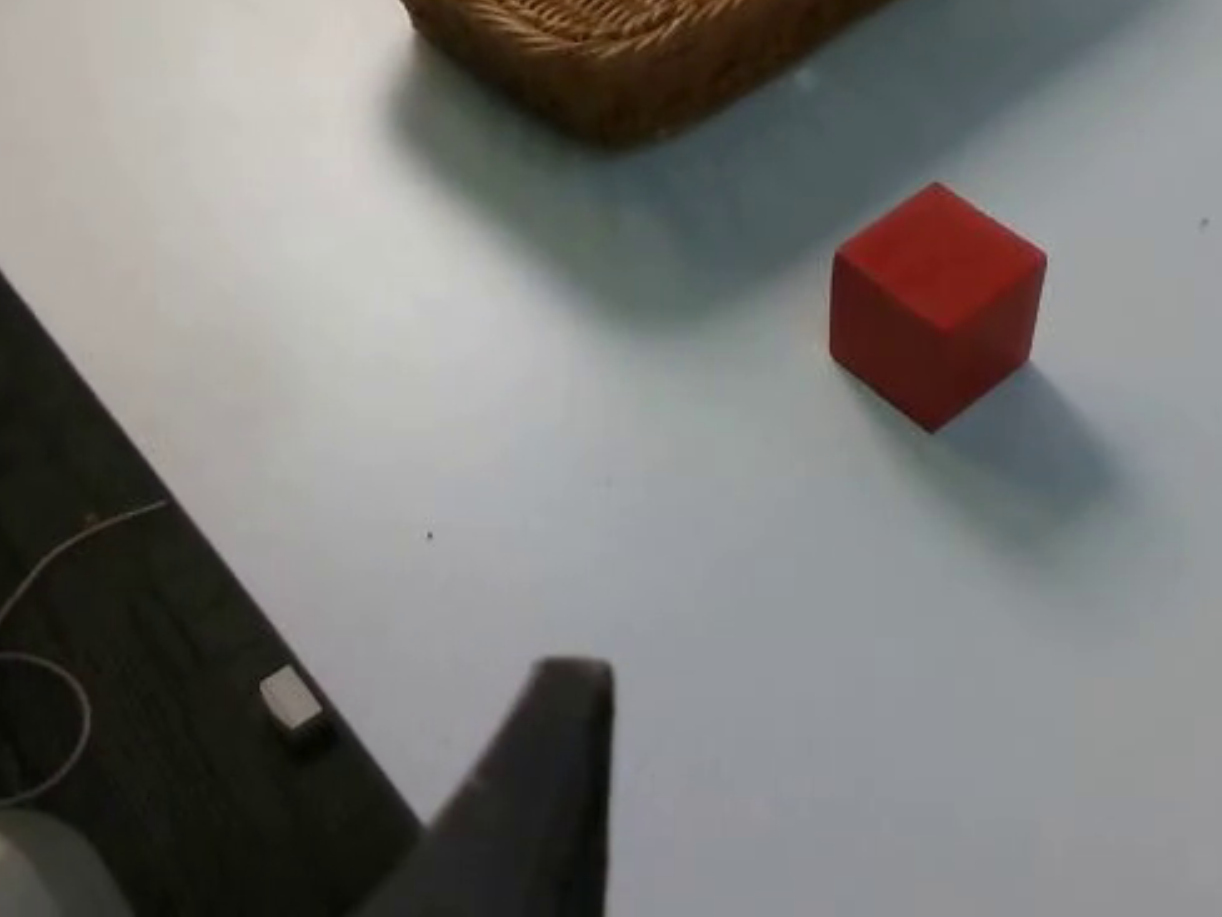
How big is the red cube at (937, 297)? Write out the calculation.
Real size ≈ 6.6 cm
Opposite edges: (870, 385), (995, 223)
Size in the image = √((995 - 870)² + (385 - 223)²) = 205 px
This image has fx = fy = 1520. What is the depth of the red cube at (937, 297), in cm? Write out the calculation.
Depth = focal length · real size / size in the image = 1520 · 6.6 / 205 = 48.9 cm
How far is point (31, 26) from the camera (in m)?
0.674
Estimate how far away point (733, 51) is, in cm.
58.7
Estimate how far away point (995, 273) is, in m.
0.471
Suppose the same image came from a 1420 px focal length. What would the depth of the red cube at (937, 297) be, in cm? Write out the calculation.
Depth = focal length · real size / size in the image = 1420 · 6.6 / 205 = 45.7 cm
